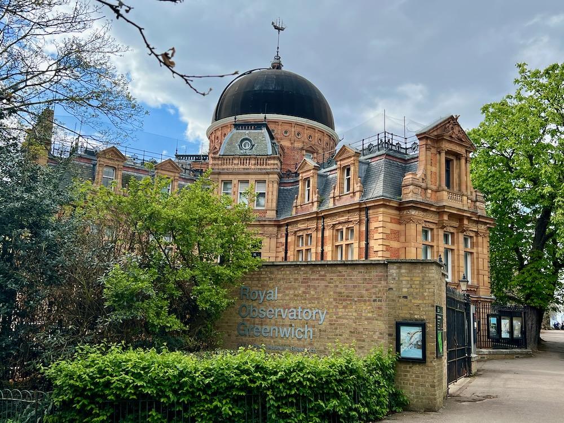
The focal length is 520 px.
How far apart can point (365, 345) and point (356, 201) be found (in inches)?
619

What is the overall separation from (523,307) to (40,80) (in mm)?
29791

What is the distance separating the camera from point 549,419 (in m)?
11.6

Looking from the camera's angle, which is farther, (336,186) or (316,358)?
(336,186)

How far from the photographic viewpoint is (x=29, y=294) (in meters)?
13.8

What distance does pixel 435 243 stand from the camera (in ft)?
92.4

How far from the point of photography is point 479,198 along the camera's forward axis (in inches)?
1215

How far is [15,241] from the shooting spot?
13836mm

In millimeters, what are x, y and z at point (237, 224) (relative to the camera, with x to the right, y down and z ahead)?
(-1477, 442, 17312)

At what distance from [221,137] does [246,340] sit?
2989 cm

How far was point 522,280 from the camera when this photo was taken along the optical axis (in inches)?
1249

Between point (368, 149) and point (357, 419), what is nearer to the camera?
point (357, 419)

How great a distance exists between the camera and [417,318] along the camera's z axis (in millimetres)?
12617

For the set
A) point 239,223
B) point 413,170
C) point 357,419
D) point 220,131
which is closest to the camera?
point 357,419

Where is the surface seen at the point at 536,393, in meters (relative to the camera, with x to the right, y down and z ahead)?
(7.55, 5.41, 15.43)

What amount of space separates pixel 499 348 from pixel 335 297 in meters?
18.1

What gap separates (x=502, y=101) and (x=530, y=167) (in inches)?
219

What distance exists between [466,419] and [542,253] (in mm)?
24056

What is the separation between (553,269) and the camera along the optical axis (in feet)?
108

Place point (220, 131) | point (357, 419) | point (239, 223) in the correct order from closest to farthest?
1. point (357, 419)
2. point (239, 223)
3. point (220, 131)

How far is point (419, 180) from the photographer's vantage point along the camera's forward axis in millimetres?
27859

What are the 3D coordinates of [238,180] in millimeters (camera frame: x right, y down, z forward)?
(-2927, -2058, 34750)

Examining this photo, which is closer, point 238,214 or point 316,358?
point 316,358
